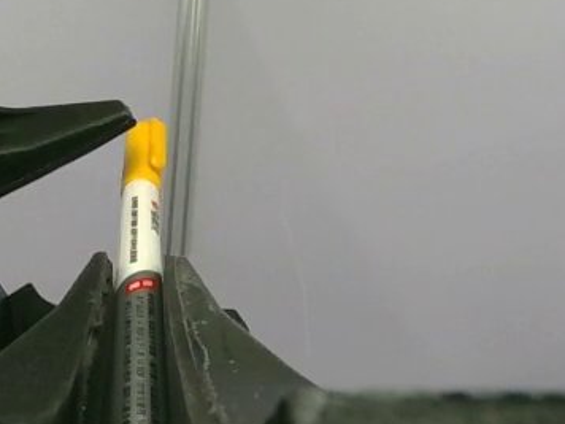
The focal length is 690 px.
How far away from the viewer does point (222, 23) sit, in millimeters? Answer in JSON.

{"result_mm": 948}

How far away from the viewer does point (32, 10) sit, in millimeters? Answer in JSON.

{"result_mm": 756}

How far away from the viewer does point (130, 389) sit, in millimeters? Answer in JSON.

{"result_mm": 105}

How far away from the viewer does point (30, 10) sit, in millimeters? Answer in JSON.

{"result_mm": 753}

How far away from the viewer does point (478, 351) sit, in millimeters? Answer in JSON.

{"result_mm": 761}

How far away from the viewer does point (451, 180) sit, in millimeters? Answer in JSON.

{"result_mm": 777}

